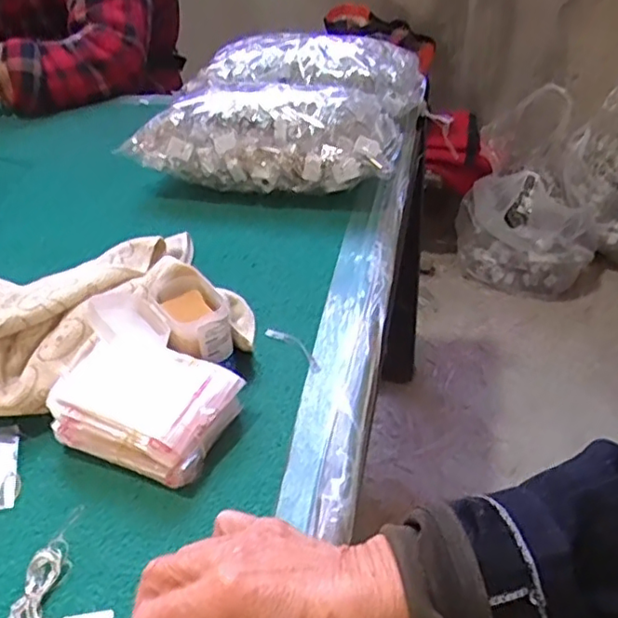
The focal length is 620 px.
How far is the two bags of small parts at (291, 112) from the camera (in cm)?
76.6
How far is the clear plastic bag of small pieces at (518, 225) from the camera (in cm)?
137.6
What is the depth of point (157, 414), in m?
0.420
